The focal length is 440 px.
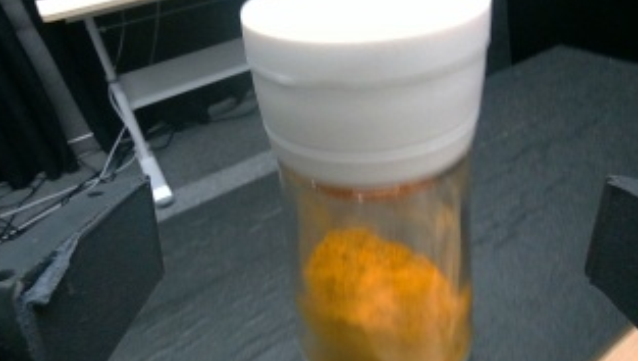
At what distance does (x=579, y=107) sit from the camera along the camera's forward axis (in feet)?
1.065

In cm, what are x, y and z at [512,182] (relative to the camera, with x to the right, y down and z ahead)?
(11.7, 0.1, 26.3)

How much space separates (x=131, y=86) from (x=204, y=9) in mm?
432

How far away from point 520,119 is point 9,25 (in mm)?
2072

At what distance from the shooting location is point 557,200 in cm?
24.2

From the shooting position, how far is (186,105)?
2.056 m

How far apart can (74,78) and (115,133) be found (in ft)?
0.888

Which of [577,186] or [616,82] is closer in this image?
[577,186]

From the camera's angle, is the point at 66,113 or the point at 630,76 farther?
the point at 66,113

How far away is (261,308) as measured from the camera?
8.79 inches

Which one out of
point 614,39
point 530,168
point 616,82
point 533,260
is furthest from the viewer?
point 614,39

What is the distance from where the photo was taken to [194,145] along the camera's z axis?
186.7 centimetres

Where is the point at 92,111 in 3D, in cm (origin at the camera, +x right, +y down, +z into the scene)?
(-95.6, -29.3, 191.3)

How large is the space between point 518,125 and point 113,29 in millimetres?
1792

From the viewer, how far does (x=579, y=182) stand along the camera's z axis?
0.828 feet

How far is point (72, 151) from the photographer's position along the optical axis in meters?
2.013

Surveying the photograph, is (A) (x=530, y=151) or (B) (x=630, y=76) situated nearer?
(A) (x=530, y=151)

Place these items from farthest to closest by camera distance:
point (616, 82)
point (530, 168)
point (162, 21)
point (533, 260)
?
point (162, 21), point (616, 82), point (530, 168), point (533, 260)

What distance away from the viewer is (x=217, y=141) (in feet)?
6.107

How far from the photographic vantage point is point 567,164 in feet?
0.883

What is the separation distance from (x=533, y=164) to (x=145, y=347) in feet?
0.806

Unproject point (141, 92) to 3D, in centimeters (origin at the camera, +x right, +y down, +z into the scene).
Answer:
(-70.0, -34.7, 178.6)

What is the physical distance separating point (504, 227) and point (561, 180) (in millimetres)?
57
